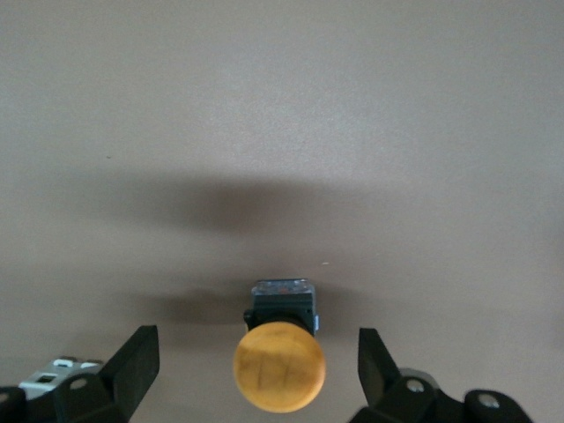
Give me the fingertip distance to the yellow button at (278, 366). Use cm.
2.7 centimetres
